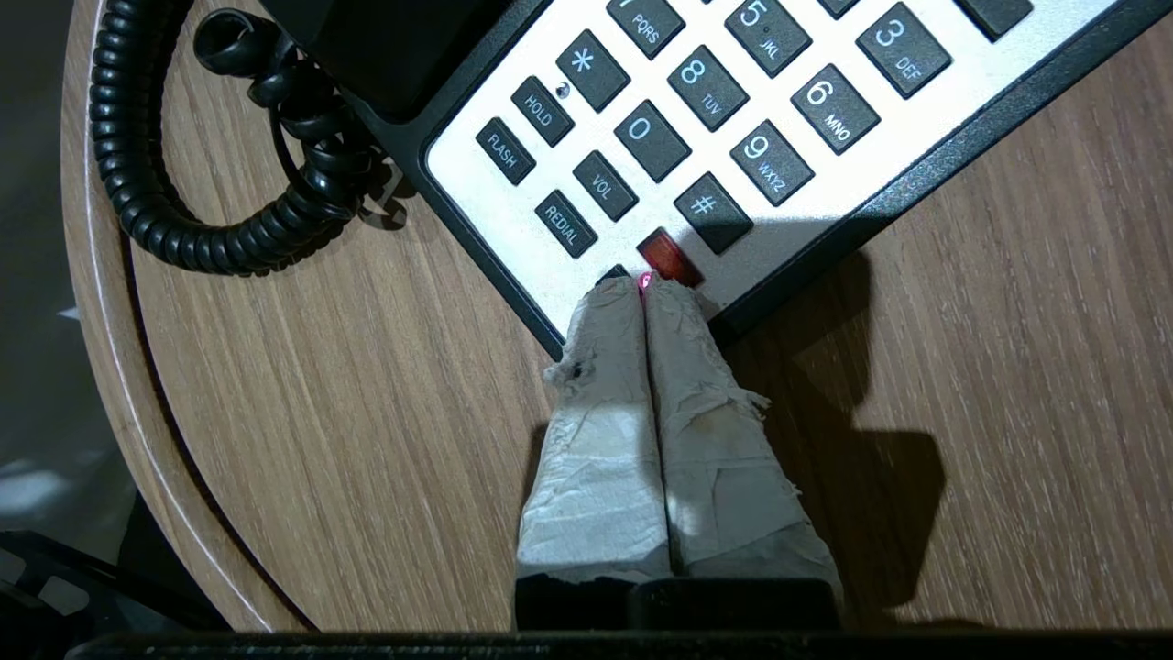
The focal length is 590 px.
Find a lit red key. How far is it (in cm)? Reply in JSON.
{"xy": [667, 257], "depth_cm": 12.9}
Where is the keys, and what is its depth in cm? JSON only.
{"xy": [706, 92], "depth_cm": 11.9}
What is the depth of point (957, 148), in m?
0.108
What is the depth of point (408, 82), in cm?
13.3
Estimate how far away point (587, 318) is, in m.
0.106
